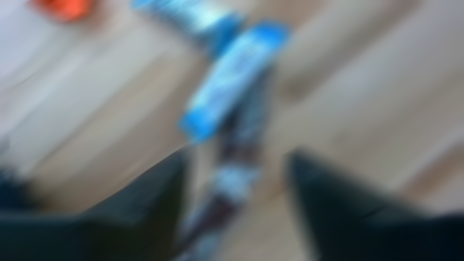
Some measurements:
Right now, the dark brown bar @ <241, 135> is 8.3 centimeters from the gripper tips.
